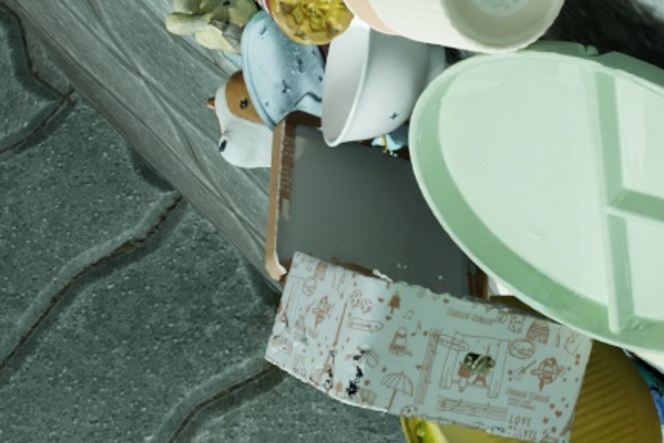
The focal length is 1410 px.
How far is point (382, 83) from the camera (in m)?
0.926
